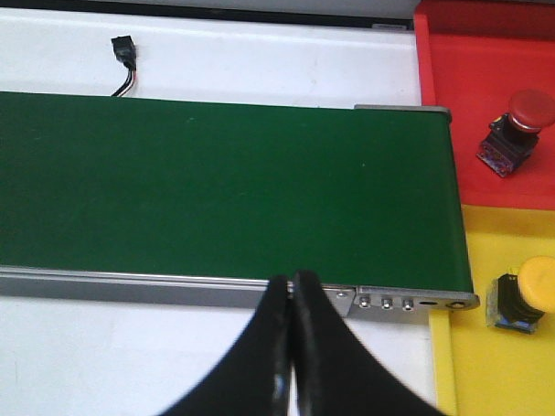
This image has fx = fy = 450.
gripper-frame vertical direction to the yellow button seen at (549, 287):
down
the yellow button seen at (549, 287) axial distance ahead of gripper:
14.7 cm
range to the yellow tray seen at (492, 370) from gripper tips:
27.8 cm
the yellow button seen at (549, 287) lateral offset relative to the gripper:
15.9 cm right
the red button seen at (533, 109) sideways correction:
18.5 cm right
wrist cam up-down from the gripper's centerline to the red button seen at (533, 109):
0.3 cm up
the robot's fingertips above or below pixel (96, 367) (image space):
above
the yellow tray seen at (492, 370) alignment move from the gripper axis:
14.3 cm right and 17.1 cm down
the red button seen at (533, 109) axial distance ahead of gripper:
25.6 cm
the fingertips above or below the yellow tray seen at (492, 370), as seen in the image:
above
